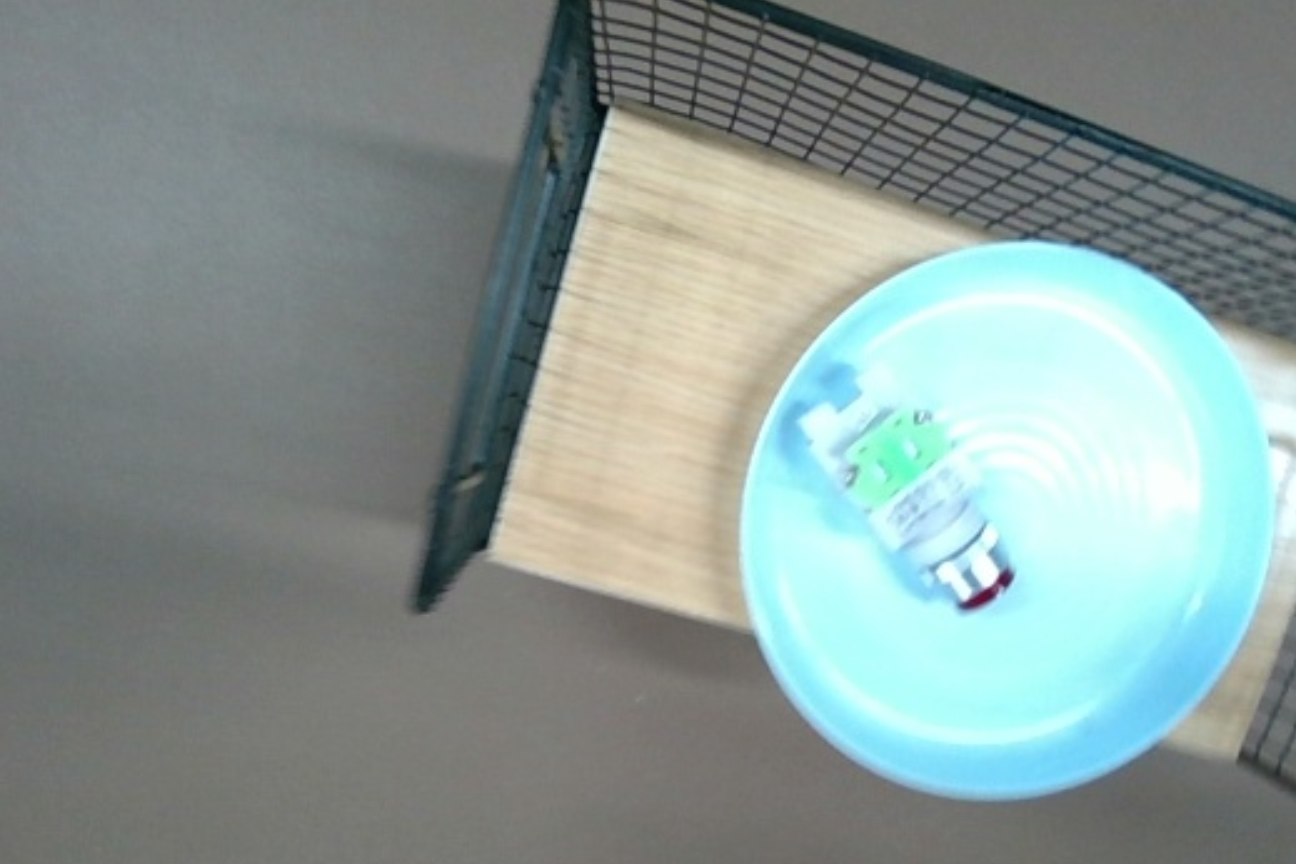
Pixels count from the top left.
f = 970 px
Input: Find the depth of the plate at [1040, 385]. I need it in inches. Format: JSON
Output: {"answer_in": 13.0}
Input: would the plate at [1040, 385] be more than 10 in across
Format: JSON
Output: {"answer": false}
